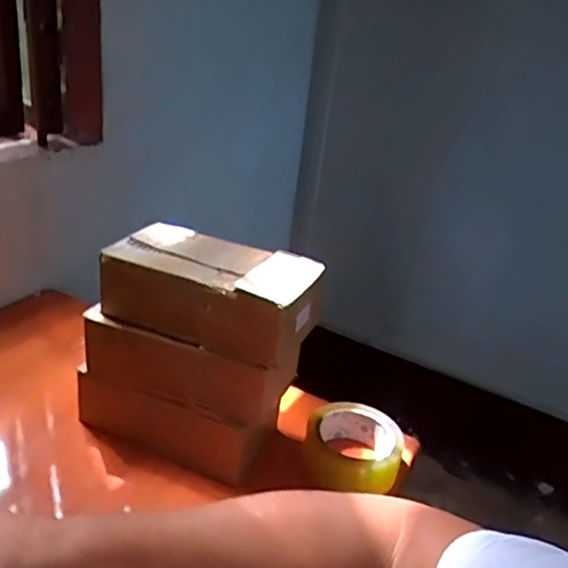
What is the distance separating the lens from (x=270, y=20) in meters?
0.70

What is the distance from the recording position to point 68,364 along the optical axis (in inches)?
30.64

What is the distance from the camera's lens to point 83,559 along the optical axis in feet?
0.97

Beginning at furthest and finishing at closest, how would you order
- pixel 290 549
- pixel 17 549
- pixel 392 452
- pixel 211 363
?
1. pixel 392 452
2. pixel 211 363
3. pixel 290 549
4. pixel 17 549

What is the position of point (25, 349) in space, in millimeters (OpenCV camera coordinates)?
(-360, 92, 833)

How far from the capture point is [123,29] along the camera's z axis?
91.7 centimetres

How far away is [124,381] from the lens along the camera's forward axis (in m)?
0.65

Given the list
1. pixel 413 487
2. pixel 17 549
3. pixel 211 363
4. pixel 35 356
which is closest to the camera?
pixel 17 549

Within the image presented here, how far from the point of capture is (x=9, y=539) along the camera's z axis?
290mm

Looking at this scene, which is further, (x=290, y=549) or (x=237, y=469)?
(x=237, y=469)

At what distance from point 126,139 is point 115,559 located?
2.808 ft

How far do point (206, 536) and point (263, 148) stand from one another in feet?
2.19

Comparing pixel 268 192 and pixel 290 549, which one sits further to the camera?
pixel 268 192

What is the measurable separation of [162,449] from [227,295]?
0.20 metres

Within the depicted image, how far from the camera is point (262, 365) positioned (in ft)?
1.89

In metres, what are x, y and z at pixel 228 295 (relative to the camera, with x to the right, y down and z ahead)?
(-0.053, 0.011, 0.569)

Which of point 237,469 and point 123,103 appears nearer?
point 237,469

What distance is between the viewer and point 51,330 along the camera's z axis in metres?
0.86

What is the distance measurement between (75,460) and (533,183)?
532 mm

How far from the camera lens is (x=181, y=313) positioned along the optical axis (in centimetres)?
59.8

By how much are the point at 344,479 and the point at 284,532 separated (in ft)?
1.04

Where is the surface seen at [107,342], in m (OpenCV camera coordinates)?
(-0.189, 0.063, 0.639)

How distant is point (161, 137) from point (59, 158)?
0.17 meters
